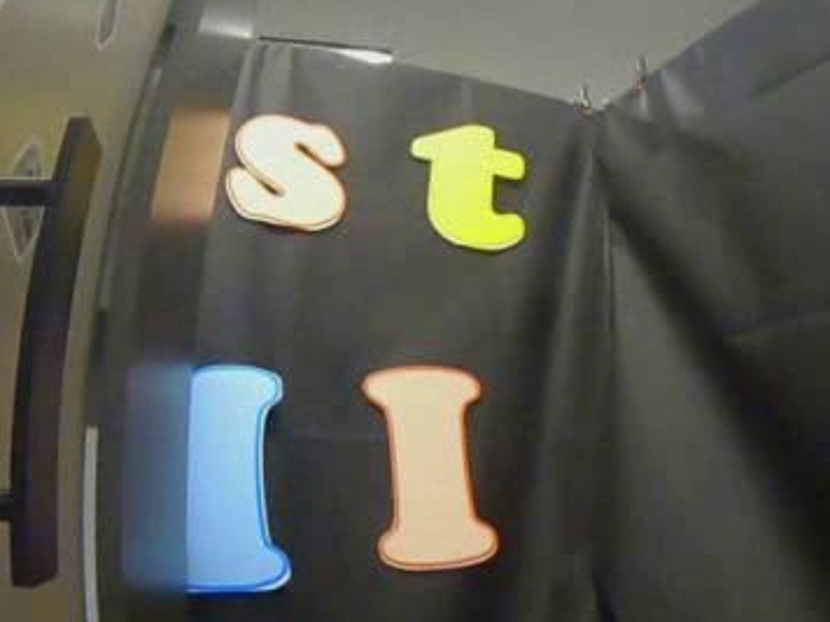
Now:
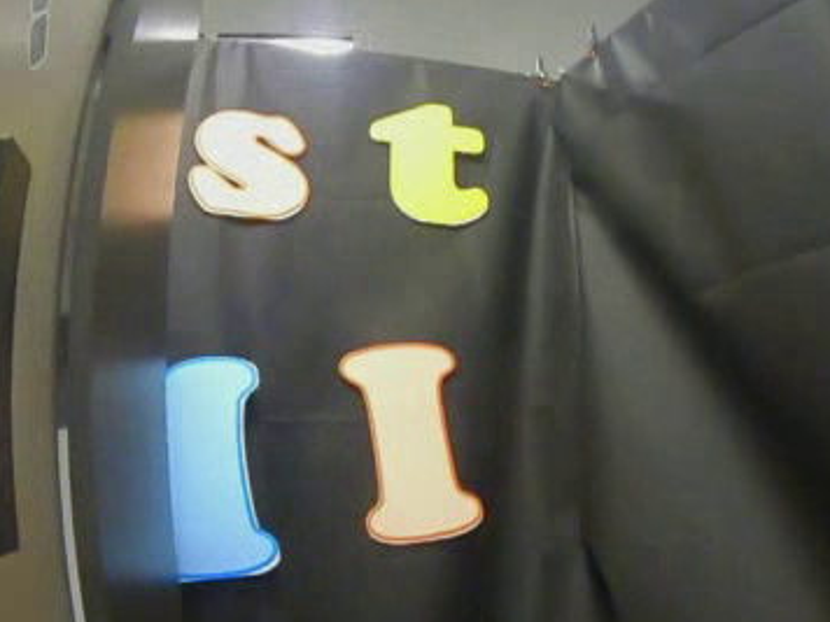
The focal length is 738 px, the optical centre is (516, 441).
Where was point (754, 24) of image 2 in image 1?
[810, 67]
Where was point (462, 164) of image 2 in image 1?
[501, 188]
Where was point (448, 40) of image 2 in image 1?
[491, 61]
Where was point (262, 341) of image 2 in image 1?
[287, 353]
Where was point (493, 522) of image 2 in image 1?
[506, 553]
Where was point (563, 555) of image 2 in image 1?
[573, 591]
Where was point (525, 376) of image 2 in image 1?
[549, 408]
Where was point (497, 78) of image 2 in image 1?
[541, 102]
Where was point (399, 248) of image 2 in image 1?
[432, 268]
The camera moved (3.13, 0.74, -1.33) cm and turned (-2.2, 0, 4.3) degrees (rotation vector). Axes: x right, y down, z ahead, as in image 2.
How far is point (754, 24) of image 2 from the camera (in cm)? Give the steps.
In image 1: (810, 67)
Lens distortion: too large to triangulate
Depth ≈ 82.7 cm
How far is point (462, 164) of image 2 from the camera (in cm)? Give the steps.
In image 1: (501, 188)
Lens distortion: too large to triangulate
Depth ≈ 119.4 cm
